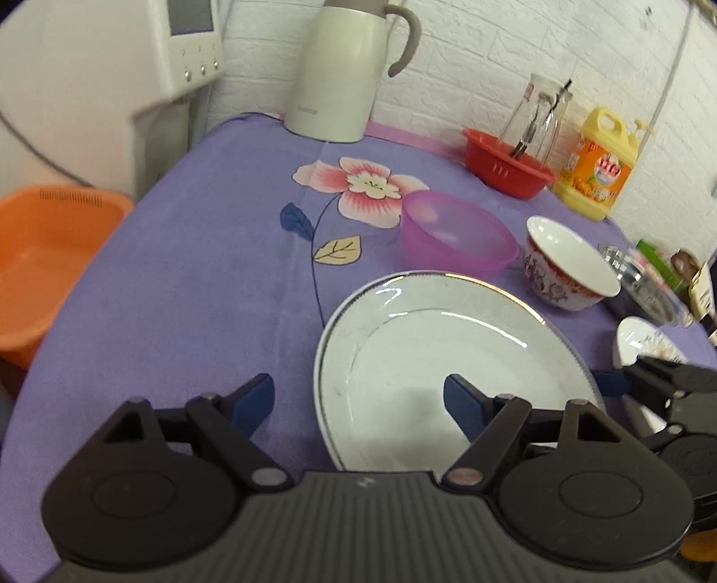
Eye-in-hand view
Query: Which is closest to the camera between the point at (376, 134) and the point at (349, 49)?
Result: the point at (349, 49)
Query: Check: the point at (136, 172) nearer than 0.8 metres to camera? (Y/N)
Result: Y
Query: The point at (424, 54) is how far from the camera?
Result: 0.467 metres
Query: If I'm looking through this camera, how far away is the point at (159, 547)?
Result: 0.034 metres
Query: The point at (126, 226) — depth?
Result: 0.205 metres
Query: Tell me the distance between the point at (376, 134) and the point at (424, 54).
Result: 0.178 metres
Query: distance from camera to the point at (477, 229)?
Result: 0.282 metres
